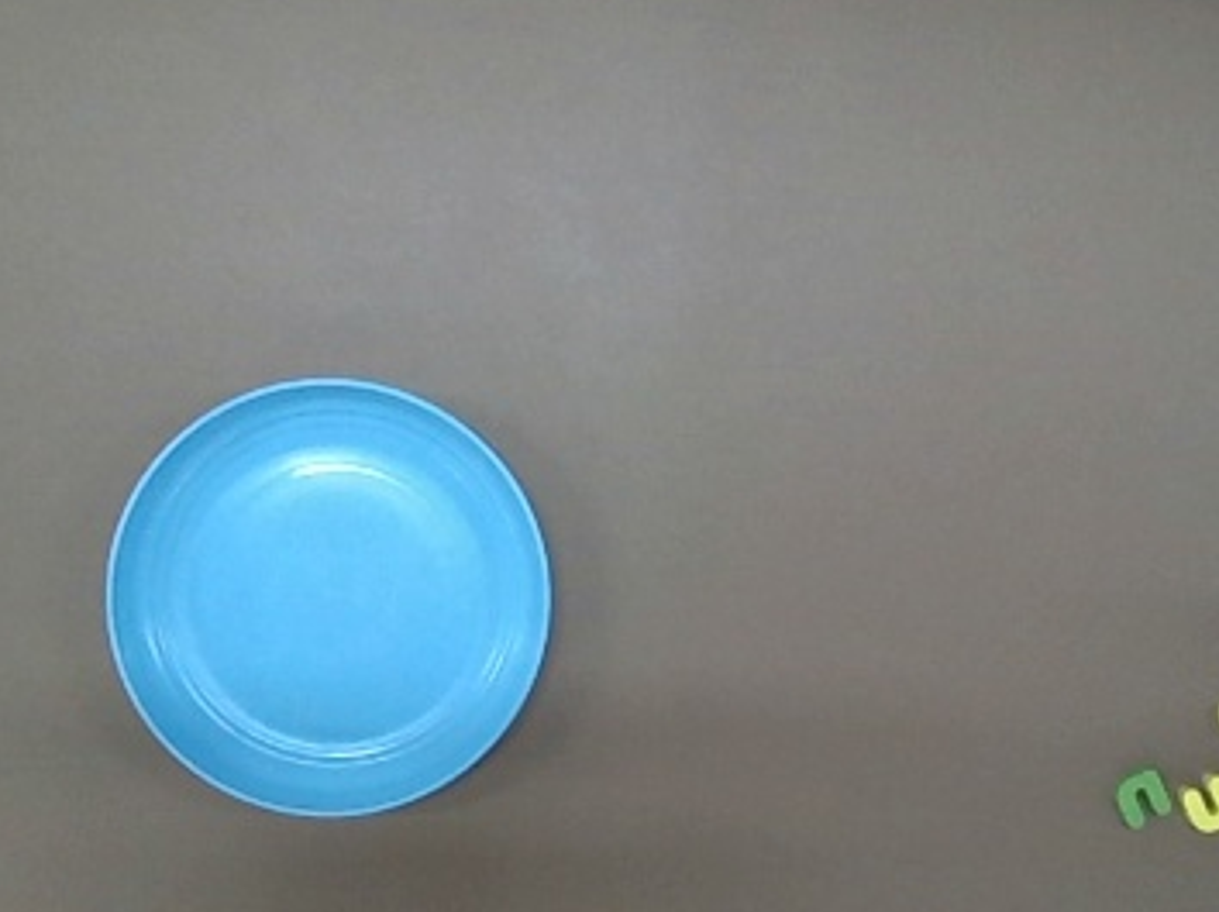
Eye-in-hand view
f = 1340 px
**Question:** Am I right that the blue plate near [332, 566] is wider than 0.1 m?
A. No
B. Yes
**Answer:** B

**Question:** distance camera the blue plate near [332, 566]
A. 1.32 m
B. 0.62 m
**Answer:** B

